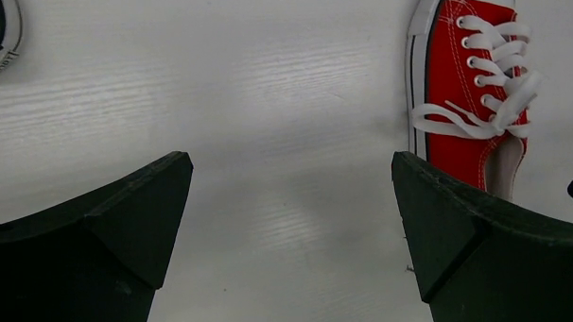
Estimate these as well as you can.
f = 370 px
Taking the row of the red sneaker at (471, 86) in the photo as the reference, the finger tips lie below it.
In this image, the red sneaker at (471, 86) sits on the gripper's right.
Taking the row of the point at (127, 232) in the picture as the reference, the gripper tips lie above it.
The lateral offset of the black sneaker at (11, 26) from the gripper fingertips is 16 cm left.
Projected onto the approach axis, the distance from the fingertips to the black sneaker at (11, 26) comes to 9 cm.
